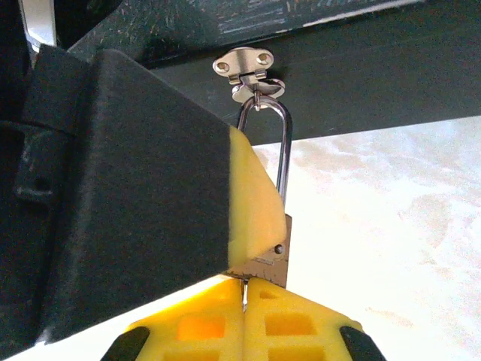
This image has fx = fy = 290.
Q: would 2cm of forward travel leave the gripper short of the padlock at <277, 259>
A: No
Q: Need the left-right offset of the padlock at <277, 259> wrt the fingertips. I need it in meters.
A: 0.011m to the right
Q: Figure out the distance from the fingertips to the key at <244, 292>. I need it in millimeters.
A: ~11mm
